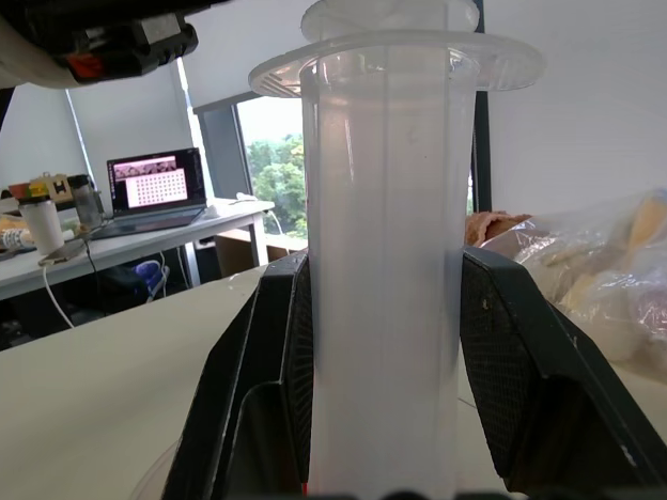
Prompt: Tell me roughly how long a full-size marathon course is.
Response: About 42 kilometres

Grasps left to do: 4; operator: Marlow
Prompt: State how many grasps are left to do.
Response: There are 4 grasps left to do.

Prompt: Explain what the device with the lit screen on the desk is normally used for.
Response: It is a laptop, normally used for computing tasks such as browsing, writing or running programs.

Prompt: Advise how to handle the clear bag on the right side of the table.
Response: Pick it up gently by a loose fold so the thin plastic doesn't tear.

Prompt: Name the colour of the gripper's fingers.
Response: Black

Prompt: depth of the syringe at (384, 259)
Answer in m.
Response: ~0.083 m.

